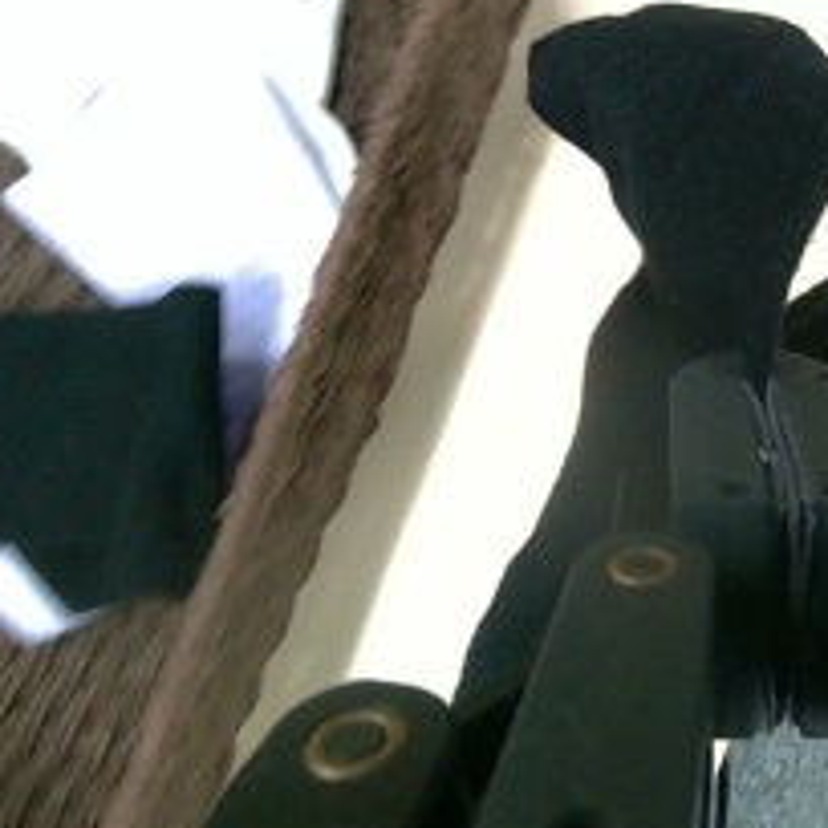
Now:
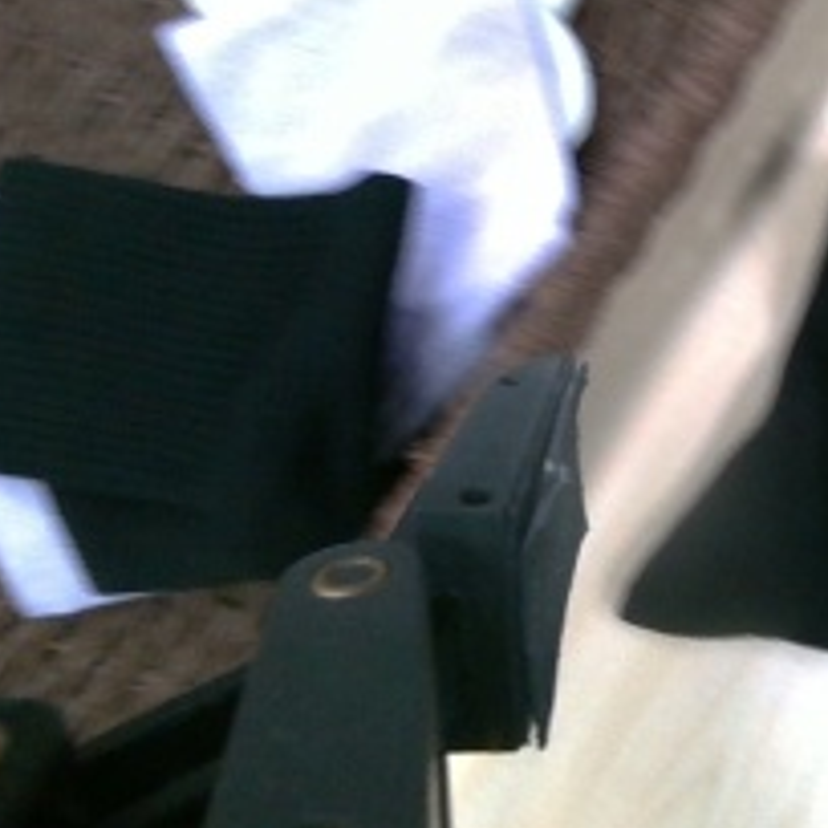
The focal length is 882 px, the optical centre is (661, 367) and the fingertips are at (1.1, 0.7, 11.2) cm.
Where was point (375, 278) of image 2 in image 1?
[204, 358]
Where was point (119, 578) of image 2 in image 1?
[85, 602]
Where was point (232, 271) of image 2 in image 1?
[99, 370]
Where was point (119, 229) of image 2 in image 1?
[8, 354]
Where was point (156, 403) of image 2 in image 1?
[73, 475]
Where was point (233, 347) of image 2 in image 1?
[116, 425]
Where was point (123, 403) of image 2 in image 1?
[50, 479]
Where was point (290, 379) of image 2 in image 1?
[153, 449]
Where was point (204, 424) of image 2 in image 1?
[112, 483]
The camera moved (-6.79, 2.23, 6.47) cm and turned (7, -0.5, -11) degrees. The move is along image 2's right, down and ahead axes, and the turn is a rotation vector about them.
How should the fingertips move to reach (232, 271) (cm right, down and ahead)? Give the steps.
Same point in image 1: (99, 370)
Lens distortion: small
Without the rotation = (99, 370) rotated by (-7, 0.5, 11) degrees = (109, 371)
Shift in x = 109 - 232 = -123 px
Pixels from centre = 109 - 661 = -552 px
Depth = (focal length * move right - pixels from centre * move ahead) / shift = (882 * (-6.79) - (-552) * 6.47) / (-123) = (-5988.78 - (-3571.44)) / (-123) = -2417.34 / (-123) = 19.7 cm
Right of the camera = (x - centre x) * depth / focal length = (232 - 661) * 19.7 / 882 = -9.6 cm
Down from the camera = (y - centre y) * depth / focal length = (271 - 367) * 19.7 / 882 = -2.1 cm
Offset = (right, down, depth) - fingertips = (-9.6, -2.1, 19.7) - (1.1, 0.7, 11.2) = (-10.7, -2.8, 8.5) cm
Would the fingertips close on that exact spot? no
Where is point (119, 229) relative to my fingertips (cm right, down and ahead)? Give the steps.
Same point in image 1: (8, 354)
Lens distortion: small
Without the rotation = (8, 354) rotated by (-7, 0.5, 11) degrees = (26, 338)
Shift in y = 338 - 229 = 109 px
Pixels from centre = 338 - 367 = -29 px
Depth = (focal length * move down - pixels from centre * move ahead) / shift = (882 * 2.23 - (-29) * 6.47) / 109 = (1966.86 - (-187.63)) / 109 = 2154.49 / 109 = 19.8 cm
Right of the camera = (x - centre x) * depth / focal length = (119 - 661) * 19.8 / 882 = -12.2 cm
Down from the camera = (y - centre y) * depth / focal length = (229 - 367) * 19.8 / 882 = -3.1 cm
Offset = (right, down, depth) - fingertips = (-12.2, -3.1, 19.8) - (1.1, 0.7, 11.2) = (-13.3, -3.8, 8.6) cm
Would the fingertips close on that exact spot? no
